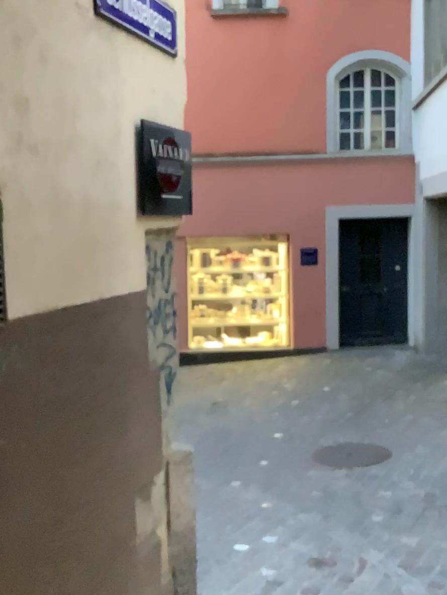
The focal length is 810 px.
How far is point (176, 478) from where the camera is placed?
403cm

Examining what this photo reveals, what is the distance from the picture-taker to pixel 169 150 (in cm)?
364

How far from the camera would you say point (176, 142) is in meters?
3.71

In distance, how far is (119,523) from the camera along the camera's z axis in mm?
3292

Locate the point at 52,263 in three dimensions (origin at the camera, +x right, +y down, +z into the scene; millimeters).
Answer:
(-573, -113, 2681)

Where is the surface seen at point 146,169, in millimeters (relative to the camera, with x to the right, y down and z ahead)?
(-332, -552, 3470)

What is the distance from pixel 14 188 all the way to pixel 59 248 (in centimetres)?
35

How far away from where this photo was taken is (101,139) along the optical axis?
10.1 feet

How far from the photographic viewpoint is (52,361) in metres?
2.70

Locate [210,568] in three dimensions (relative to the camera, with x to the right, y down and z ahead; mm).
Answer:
(-74, 1510, 4534)

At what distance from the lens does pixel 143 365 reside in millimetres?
3564

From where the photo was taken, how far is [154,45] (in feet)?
11.8

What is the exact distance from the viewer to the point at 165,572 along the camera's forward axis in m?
3.80
